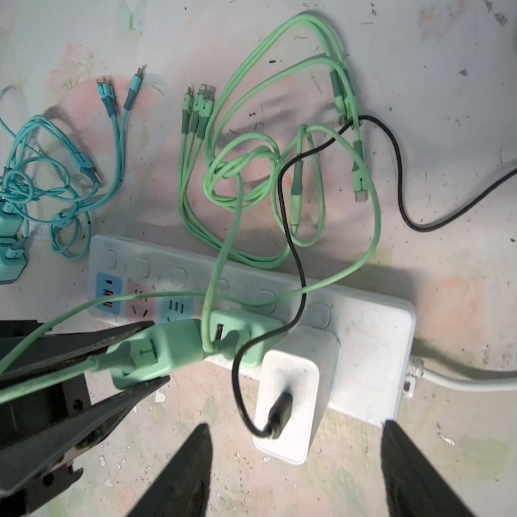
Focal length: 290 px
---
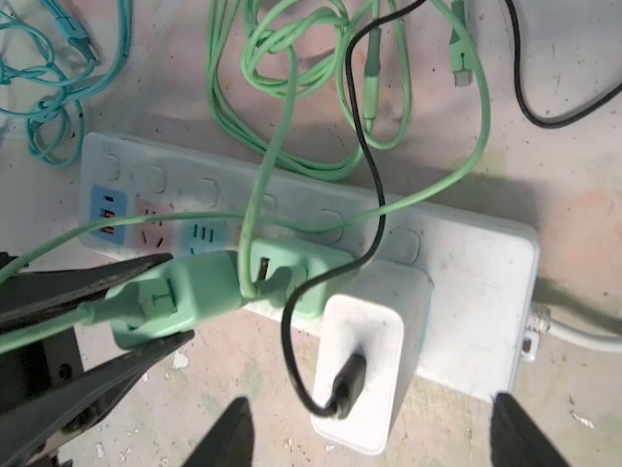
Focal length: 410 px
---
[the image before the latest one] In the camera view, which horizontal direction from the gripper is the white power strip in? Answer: right
